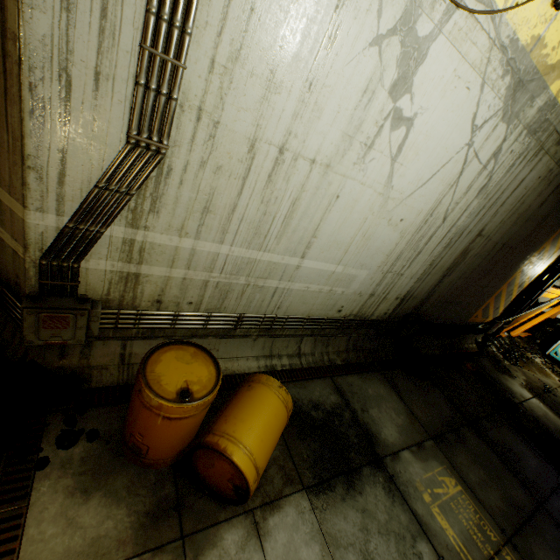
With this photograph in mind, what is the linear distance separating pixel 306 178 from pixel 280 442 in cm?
350

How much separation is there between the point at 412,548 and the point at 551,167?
654 centimetres

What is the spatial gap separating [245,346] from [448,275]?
15.3ft

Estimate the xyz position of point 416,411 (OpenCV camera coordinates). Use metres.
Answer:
(2.72, 2.63, 5.59)

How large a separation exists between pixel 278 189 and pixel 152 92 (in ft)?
4.86

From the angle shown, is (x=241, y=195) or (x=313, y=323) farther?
(x=313, y=323)

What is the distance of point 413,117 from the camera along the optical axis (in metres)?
3.34

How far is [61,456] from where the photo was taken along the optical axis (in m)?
2.80

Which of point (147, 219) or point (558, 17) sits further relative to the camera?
point (558, 17)

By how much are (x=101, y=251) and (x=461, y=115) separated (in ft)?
15.1

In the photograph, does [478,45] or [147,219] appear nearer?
[147,219]

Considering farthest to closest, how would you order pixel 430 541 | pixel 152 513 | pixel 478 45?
pixel 430 541 → pixel 478 45 → pixel 152 513

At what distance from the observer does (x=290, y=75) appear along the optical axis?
256 centimetres

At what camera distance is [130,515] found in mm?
2664

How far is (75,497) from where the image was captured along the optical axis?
2609mm

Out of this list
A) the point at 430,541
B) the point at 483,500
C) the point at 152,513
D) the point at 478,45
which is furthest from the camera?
the point at 483,500

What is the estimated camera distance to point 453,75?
10.5ft

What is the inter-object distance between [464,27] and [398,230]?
243 cm

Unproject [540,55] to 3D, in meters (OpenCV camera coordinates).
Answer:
(3.26, -2.81, 3.50)

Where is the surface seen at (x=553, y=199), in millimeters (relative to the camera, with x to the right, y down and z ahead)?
(5730, -1696, 5867)

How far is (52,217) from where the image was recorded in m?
2.51

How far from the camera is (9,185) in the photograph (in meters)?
2.42

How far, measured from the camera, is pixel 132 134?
2334 mm
